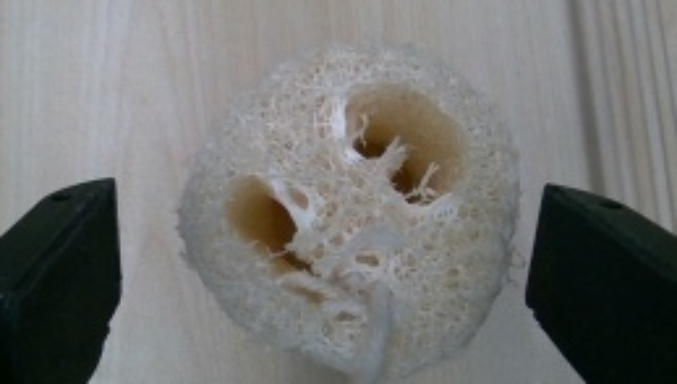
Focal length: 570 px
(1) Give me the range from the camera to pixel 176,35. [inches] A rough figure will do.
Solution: 7 inches
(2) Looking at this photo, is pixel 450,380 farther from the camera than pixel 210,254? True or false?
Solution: true
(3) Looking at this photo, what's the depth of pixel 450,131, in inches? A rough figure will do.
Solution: 4 inches
